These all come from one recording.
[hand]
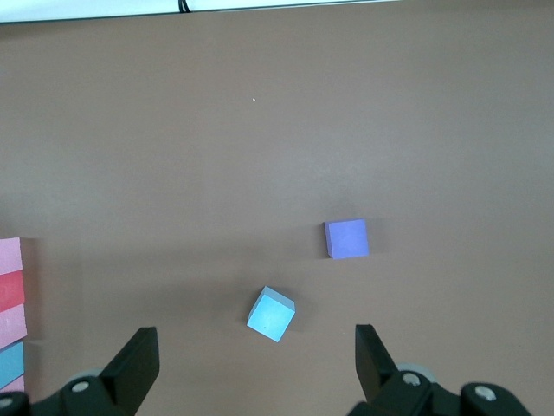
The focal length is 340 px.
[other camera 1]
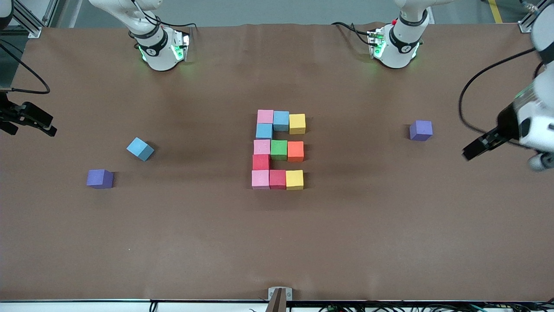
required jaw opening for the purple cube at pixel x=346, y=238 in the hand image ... 7 cm
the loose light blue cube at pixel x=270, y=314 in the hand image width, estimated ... 7 cm
